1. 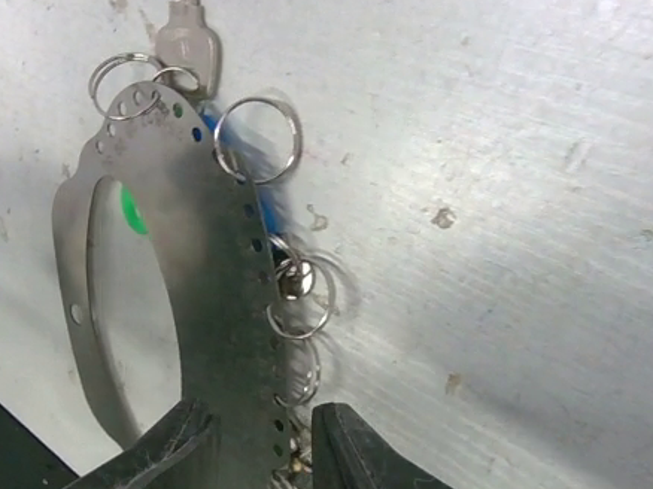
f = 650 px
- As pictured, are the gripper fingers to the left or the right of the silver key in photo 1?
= right
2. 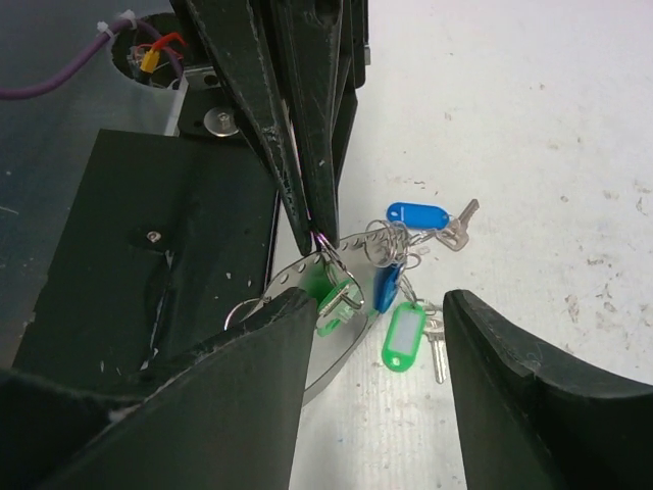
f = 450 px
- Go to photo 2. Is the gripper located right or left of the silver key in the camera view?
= left
